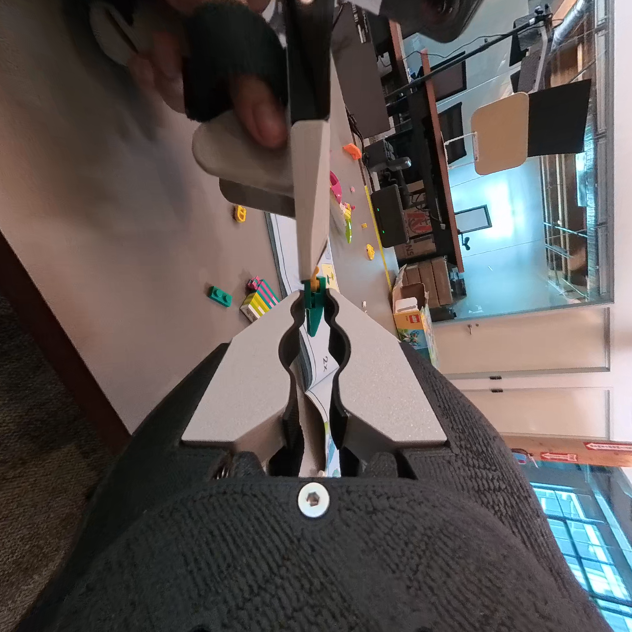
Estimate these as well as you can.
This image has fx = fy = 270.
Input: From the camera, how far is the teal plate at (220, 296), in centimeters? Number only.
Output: 17.3
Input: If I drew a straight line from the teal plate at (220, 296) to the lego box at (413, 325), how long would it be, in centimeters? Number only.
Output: 52.2
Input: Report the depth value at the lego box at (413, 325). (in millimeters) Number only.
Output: 608
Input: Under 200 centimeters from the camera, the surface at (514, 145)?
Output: Yes
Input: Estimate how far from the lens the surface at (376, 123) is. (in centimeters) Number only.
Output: 61.9
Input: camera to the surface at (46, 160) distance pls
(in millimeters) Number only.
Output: 109
